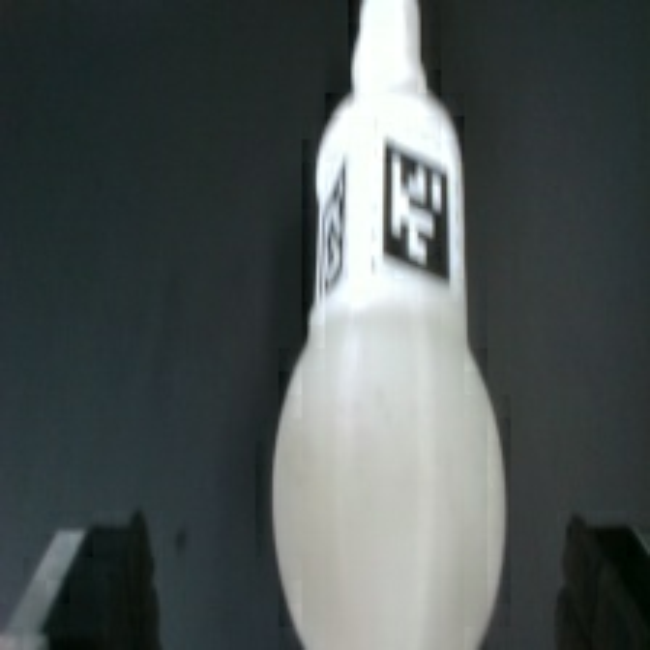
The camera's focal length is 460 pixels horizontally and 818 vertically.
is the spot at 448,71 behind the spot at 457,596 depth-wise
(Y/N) Y
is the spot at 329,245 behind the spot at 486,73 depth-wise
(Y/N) N
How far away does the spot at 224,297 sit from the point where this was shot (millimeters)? About 158 mm
